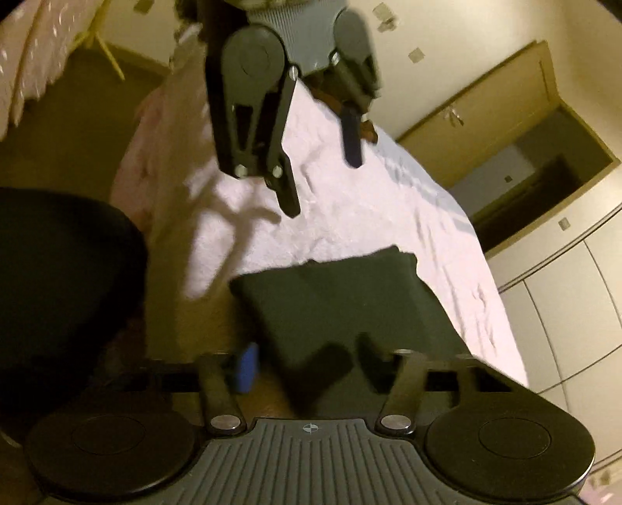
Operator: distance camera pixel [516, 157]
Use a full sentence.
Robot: The range from the camera to pixel [516, 157] is 2.35 m.
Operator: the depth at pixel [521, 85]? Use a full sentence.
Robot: Along the camera's viewing axis, pixel [521, 85] is 1.39 m out.
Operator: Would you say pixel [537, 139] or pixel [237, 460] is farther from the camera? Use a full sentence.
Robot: In this photo, of pixel [537, 139] and pixel [237, 460], the more distant one is pixel [537, 139].
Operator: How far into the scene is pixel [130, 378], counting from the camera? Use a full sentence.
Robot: The distance from the camera to pixel [130, 378] is 0.07 m.
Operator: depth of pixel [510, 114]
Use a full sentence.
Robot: From the viewpoint of this photo, pixel [510, 114] is 1.64 m away.
